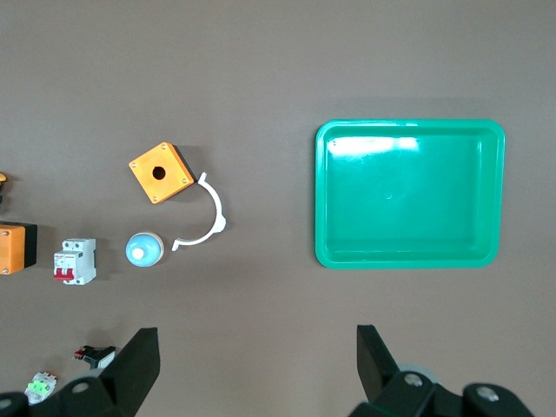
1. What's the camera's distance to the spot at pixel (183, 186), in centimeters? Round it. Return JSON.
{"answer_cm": 55}
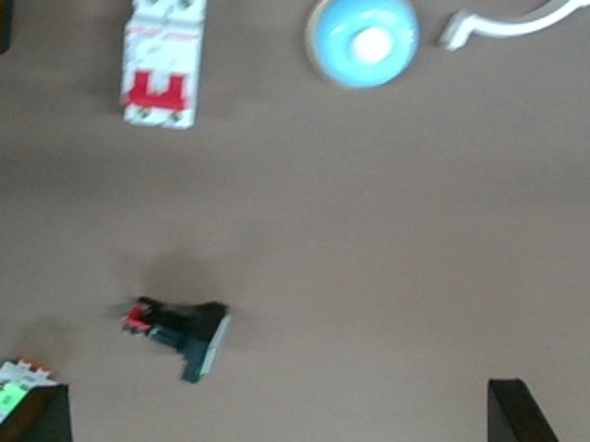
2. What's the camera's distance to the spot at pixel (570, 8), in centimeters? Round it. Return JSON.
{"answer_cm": 41}
